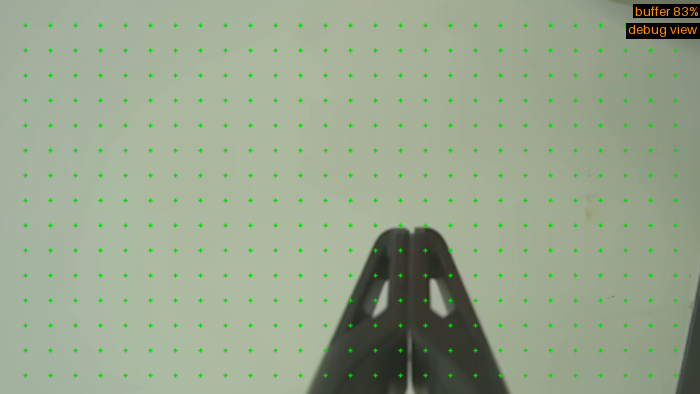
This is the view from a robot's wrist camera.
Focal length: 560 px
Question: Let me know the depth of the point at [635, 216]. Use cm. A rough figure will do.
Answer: 64

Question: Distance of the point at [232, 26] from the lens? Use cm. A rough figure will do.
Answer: 55

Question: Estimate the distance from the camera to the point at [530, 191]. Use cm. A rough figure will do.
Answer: 62

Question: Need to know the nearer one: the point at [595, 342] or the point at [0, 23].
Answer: point at [0, 23]

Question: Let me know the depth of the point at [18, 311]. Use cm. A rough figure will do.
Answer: 65

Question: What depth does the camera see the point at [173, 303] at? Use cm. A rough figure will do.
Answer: 66

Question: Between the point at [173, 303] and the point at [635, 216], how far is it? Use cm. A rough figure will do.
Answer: 55

